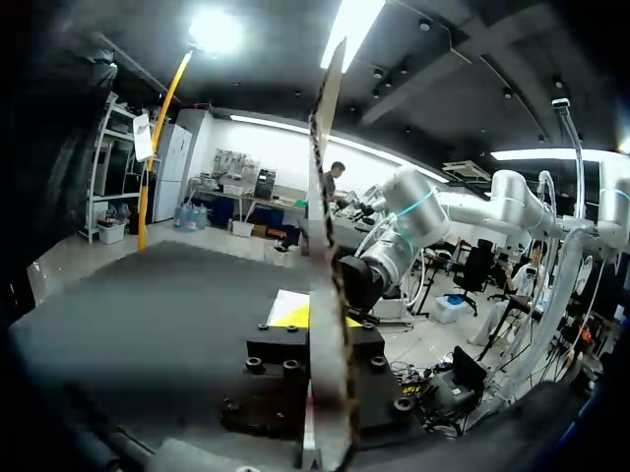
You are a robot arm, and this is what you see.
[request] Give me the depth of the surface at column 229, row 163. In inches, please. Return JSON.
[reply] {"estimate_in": 176.7}
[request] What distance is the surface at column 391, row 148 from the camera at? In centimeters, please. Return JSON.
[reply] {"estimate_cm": 466.5}
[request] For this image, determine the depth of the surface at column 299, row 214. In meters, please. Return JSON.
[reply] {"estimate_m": 4.613}
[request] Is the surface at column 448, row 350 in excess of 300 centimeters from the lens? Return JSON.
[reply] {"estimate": false}
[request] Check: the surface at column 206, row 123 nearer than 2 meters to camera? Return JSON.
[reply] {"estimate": false}
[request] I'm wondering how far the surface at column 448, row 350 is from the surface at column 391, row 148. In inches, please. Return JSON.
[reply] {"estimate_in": 180.0}
